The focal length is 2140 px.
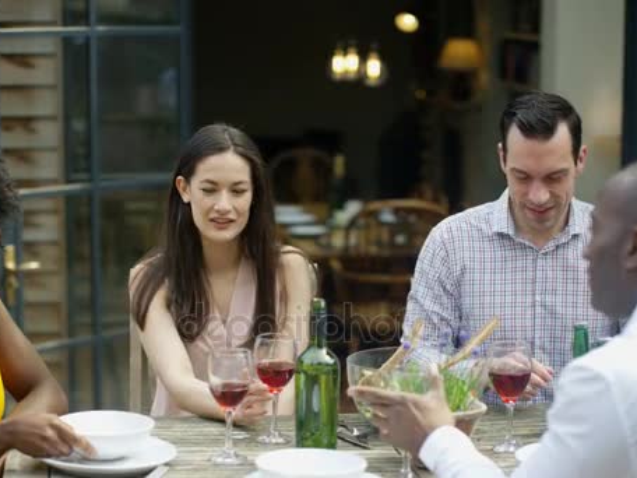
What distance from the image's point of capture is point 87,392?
6.96m

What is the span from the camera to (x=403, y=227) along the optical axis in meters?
9.96

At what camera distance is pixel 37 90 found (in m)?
6.68

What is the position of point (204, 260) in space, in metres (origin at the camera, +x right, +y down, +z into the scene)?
(-0.26, 0.05, 4.84)

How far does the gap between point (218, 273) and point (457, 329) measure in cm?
55

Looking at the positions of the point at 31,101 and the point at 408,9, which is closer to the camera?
the point at 31,101

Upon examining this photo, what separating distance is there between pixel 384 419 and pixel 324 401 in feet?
1.60

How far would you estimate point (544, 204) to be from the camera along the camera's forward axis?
15.1 ft

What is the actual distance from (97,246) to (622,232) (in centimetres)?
418

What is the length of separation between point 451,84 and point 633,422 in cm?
1237

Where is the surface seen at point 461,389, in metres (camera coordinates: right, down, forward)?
(0.24, 0.25, 3.59)

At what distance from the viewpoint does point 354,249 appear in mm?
9724

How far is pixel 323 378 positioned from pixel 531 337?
1063mm

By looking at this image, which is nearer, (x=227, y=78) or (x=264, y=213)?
(x=264, y=213)

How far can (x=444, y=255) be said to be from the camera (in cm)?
483

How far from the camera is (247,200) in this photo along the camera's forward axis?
4.72m

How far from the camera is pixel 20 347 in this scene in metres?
4.24

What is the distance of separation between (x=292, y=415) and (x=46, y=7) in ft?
8.70

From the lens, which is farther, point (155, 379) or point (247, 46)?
point (247, 46)

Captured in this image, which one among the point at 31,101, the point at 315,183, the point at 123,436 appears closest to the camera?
the point at 123,436

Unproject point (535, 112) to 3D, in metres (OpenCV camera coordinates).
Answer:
(0.47, -0.27, 4.63)

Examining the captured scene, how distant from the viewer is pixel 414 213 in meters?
10.6

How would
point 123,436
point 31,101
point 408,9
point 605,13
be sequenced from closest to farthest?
point 123,436
point 31,101
point 605,13
point 408,9
